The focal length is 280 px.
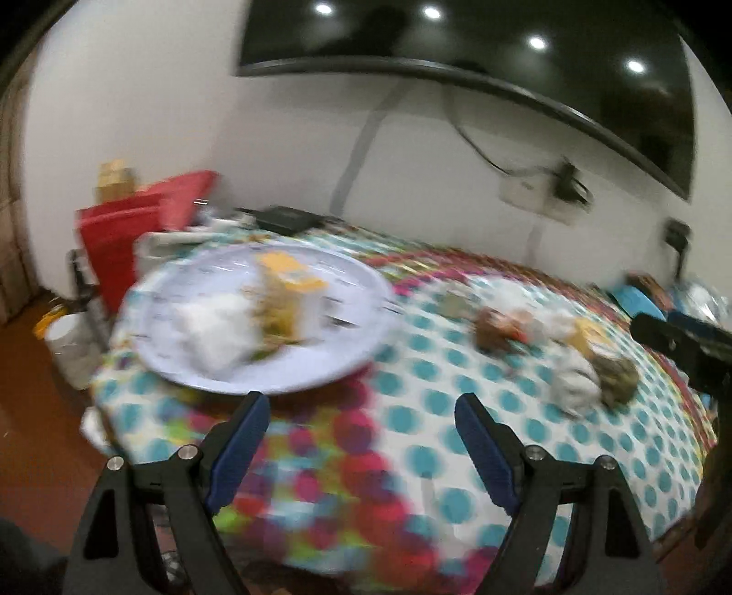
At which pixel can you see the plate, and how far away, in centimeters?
(348, 279), 33.1 centimeters

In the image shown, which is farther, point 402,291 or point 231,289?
point 402,291

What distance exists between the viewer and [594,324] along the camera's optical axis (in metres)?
0.275

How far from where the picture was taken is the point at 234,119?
1.465 feet

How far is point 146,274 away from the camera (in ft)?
1.066

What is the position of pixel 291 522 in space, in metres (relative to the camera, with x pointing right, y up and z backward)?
(-0.037, -0.108, -0.115)

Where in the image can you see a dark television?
(481, 51)

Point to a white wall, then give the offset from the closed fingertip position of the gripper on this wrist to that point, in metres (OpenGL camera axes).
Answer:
[256,151], offset (-0.217, 0.377, -0.353)

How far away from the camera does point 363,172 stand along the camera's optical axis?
18.95 inches

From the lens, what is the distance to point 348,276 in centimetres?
33.3

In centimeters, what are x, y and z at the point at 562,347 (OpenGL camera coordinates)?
(24.6, -3.8, -27.7)

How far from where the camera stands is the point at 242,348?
19.5 cm

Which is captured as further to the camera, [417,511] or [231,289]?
[231,289]

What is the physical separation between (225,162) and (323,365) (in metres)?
0.549

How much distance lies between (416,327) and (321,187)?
37.5 centimetres

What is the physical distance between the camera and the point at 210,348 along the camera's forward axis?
0.174 m

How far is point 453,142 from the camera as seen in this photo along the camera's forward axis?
1.368 ft

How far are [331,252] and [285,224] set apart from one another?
15.7cm

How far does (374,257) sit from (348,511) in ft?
1.164

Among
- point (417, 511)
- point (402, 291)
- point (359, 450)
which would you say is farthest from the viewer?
point (402, 291)
